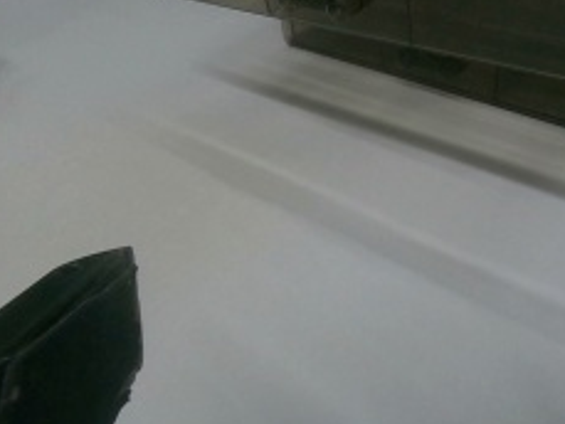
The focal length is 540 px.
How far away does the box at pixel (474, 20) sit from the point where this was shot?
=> Depth: 0.168 metres.
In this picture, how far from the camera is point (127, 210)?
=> It's roughly 0.260 metres from the lens.
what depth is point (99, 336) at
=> 0.071 metres.
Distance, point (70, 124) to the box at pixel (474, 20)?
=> approx 0.249 metres
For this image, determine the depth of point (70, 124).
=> Approximately 0.333 metres.
